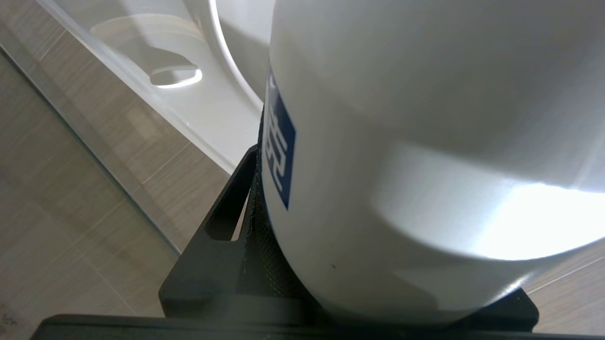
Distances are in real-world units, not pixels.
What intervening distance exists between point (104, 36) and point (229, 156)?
0.142 meters

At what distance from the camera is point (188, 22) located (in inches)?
9.42

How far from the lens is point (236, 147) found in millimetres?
277

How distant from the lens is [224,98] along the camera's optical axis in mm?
260

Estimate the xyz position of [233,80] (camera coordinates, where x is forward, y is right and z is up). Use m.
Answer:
(0.253, -0.059, 0.076)

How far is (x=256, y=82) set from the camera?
9.94 inches

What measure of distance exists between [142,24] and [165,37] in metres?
0.020

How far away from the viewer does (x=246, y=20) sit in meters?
0.235

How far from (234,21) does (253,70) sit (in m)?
0.039

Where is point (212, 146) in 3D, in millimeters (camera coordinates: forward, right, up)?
(279, -84, 23)

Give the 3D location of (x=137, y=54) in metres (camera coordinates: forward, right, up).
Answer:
(0.252, -0.140, 0.098)

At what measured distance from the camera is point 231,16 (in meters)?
0.234

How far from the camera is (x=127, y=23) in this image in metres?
0.244

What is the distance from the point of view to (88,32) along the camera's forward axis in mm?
251

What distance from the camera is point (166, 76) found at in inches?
10.11
